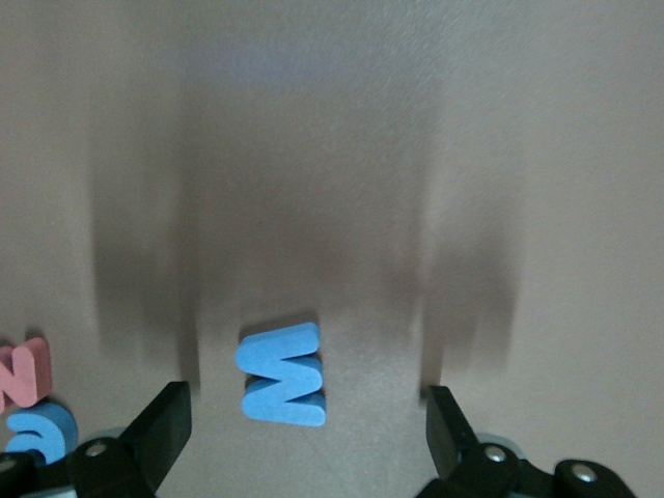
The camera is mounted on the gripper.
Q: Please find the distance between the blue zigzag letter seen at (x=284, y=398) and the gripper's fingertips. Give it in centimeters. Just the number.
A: 1.9
